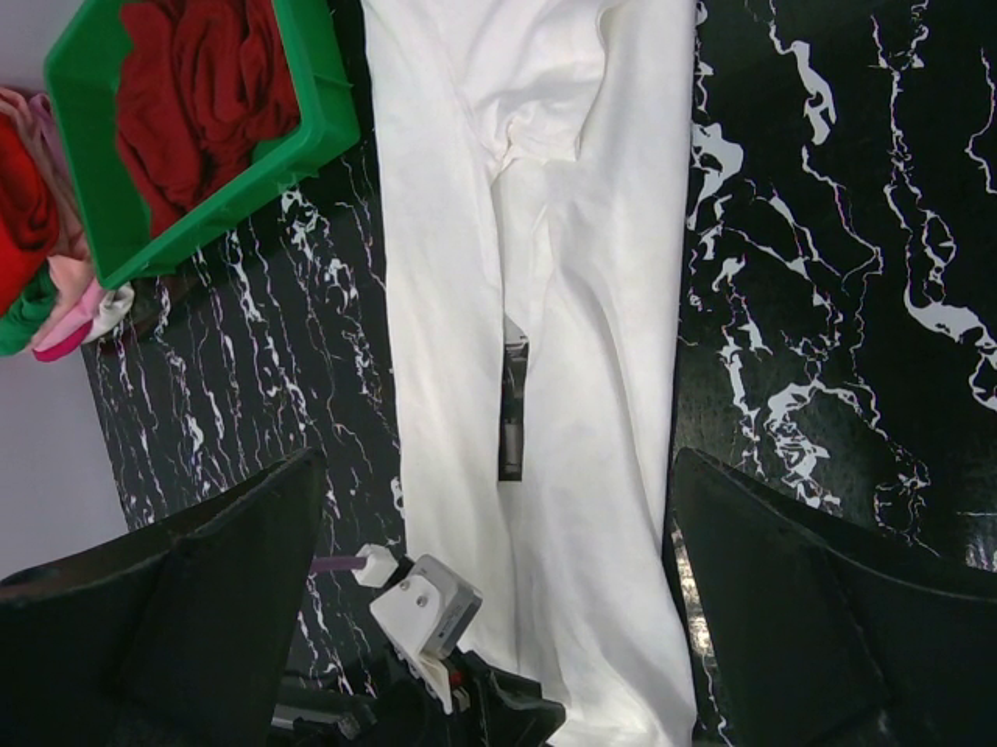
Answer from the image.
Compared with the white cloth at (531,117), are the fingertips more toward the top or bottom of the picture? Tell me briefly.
The fingertips are closer to the bottom edge than the white cloth at (531,117).
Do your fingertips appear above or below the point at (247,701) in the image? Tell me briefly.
In the image, the fingertips are above the point at (247,701).
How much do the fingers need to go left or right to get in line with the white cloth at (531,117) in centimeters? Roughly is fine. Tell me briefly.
For the white cloth at (531,117): 2 cm right.
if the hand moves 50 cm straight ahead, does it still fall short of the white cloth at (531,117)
Nope.
